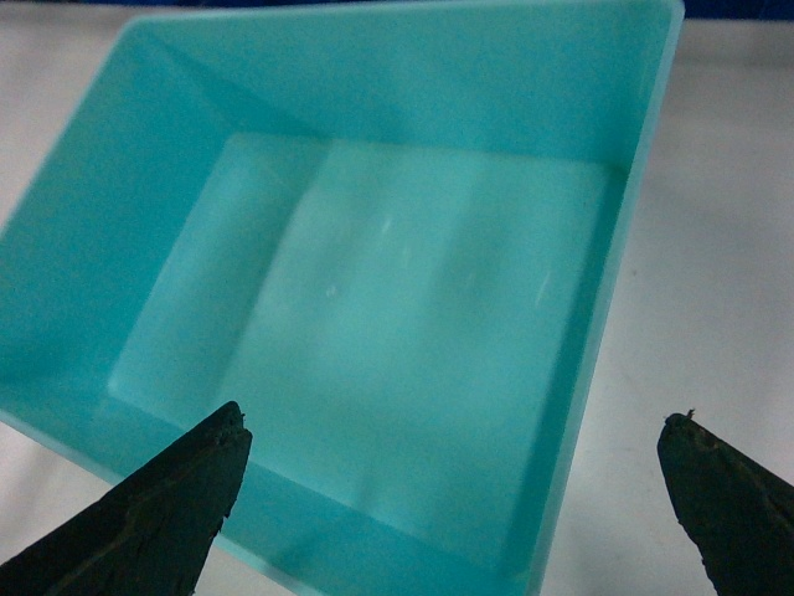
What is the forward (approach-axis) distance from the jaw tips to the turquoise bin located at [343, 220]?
For the fingertips to be even with the turquoise bin located at [343, 220], the arm must advance 234 mm.
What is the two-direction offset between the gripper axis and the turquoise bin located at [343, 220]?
To center the turquoise bin located at [343, 220] on the tool axis, the gripper moves 55 mm to the left and 45 mm down.
